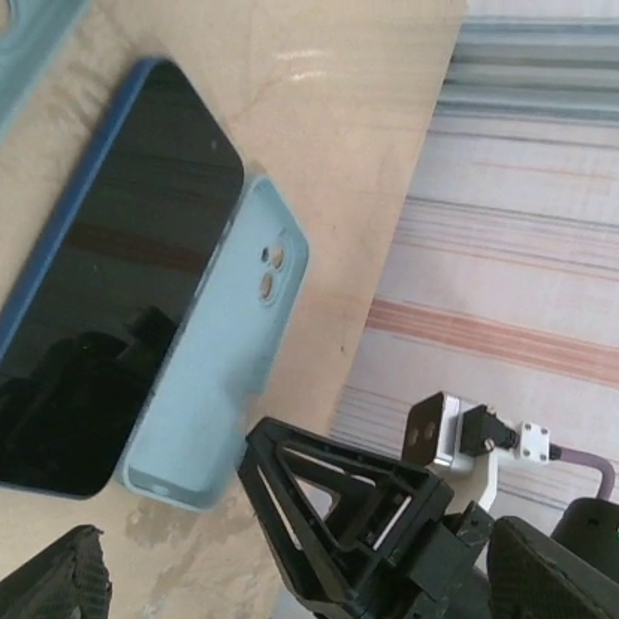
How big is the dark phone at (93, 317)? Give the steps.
Physical size ≈ 14.6 cm
Opposite edges: (10, 484), (201, 102)
Size in pixels = √((201 − 10)² + (484 − 102)²) = 427 px
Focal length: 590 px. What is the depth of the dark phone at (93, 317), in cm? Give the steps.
Depth = focal length × physical size / size in pixels = 590 × 14.6 / 427 = 20.2 cm
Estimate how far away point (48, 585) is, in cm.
7.4
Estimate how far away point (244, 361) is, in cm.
30.6
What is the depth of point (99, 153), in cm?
17.8
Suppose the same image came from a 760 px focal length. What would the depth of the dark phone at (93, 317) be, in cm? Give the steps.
Depth = focal length × physical size / size in pixels = 760 × 14.6 / 427 = 26.0 cm
